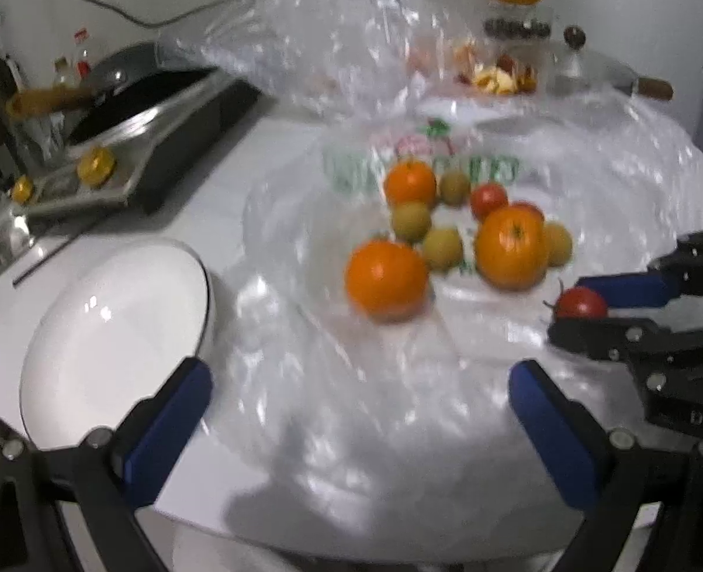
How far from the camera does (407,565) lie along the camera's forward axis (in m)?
0.118

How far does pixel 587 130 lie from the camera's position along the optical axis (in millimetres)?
207

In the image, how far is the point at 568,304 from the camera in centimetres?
14.8

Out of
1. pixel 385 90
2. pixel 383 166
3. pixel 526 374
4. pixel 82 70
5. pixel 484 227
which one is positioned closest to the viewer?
pixel 526 374

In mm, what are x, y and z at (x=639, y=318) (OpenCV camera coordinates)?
(117, 16, 111)

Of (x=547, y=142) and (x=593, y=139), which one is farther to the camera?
(x=547, y=142)

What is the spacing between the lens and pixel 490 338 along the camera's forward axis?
7.13 inches

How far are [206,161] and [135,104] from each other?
0.129 metres

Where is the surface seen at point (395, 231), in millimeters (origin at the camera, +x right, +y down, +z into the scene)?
(29, -36, 235)

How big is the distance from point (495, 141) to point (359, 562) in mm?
286

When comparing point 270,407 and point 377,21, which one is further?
point 377,21

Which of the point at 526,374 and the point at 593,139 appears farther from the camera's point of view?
the point at 593,139

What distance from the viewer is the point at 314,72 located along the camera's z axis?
14.03 inches

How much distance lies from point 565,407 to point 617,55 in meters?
0.772

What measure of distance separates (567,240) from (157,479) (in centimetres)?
23.1

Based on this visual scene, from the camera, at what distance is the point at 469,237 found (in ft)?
0.769

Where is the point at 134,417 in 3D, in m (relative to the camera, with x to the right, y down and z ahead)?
(-0.055, 0.034, 0.075)

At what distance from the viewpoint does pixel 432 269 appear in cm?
21.7

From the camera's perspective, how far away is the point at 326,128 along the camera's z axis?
0.398 meters

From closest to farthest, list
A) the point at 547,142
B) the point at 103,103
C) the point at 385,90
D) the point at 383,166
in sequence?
the point at 547,142
the point at 383,166
the point at 385,90
the point at 103,103

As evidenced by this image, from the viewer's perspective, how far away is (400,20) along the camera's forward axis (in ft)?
1.009

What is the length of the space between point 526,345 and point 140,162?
32.9cm

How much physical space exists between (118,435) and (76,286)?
0.240m
